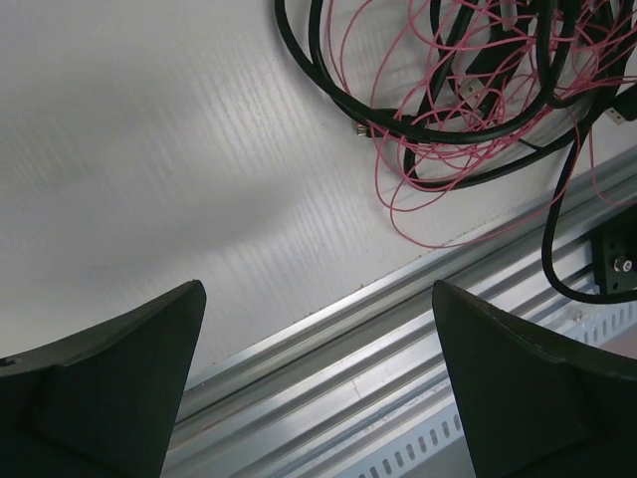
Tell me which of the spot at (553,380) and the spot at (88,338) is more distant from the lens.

I think the spot at (88,338).

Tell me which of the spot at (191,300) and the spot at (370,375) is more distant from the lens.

I think the spot at (370,375).

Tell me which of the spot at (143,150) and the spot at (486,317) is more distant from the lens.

I think the spot at (143,150).

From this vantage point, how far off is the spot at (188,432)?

It's about 24.4 centimeters away.

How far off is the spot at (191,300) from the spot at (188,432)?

About 14.8 centimeters, straight-line.

